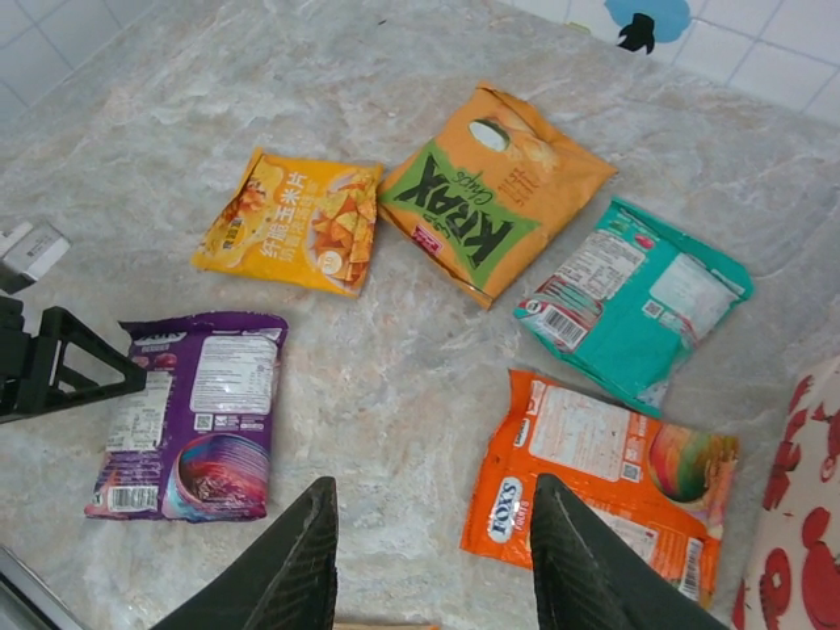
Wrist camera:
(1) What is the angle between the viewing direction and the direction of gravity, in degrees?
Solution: about 24 deg
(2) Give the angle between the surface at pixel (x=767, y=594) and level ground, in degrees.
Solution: about 83 deg
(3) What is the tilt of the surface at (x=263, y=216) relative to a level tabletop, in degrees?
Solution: about 10 deg
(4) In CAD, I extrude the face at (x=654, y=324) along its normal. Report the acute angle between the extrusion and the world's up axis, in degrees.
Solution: about 6 deg
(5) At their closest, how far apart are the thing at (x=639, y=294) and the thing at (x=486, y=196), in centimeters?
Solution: about 1.5 cm
